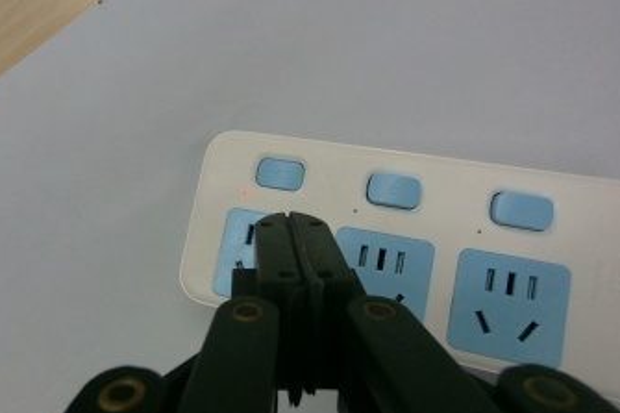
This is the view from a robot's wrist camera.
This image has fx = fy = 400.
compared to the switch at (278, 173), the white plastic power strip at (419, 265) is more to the right in this shot.
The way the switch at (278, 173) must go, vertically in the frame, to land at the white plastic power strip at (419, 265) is down.
